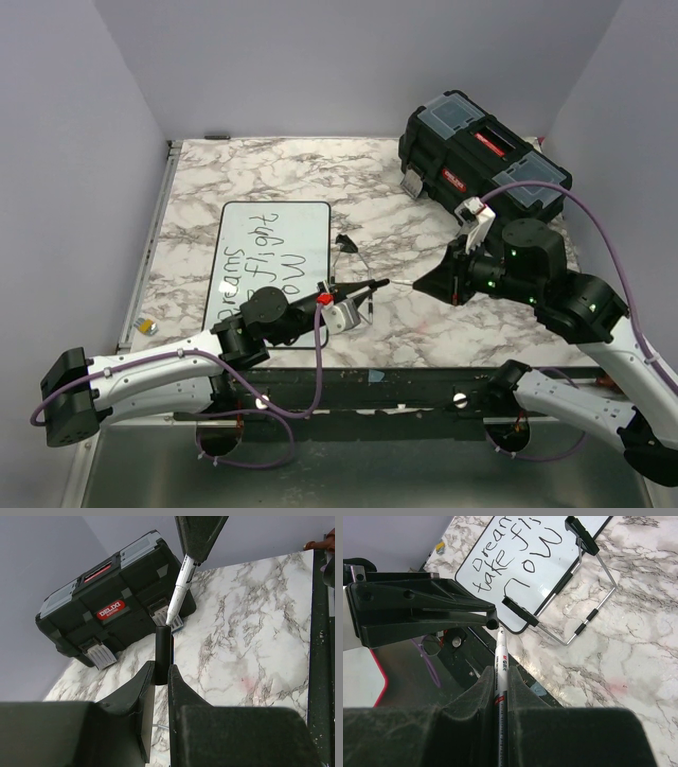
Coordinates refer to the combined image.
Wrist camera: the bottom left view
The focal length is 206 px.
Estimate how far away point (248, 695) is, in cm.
37.1
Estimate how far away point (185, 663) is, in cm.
48.5
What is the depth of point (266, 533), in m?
0.587
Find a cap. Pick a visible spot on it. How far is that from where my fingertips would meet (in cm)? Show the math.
Where the fingertips would meet: pixel (160, 669), depth: about 14.9 cm
Cap: pixel (163, 653), depth: about 14.3 cm
Forward = object depth - fingertip depth = 14.3 - 14.9 = -0.6 cm
Right of the fingertips: about 0.2 cm
Down from the fingertips: about -1.2 cm
Straight-line distance = sqrt(forward^2 + right^2 + down^2) = sqrt((-0.6)^2 + 0.2^2 + (-1.2)^2) = 1.4 cm
